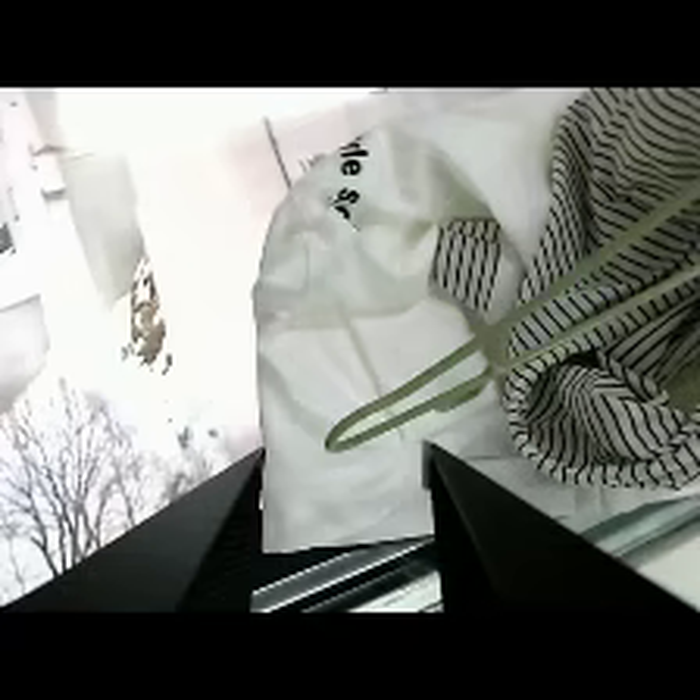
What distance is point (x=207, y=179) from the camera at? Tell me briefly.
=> 34.0 cm or so.
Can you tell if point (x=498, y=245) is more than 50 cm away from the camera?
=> No
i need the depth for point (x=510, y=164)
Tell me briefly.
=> 35.6 cm or so.
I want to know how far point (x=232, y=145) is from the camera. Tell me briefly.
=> Roughly 34.8 cm.
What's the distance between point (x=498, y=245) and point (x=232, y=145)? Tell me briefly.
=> approx 13.3 cm
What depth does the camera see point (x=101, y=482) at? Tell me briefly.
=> Depth: 32.4 cm.
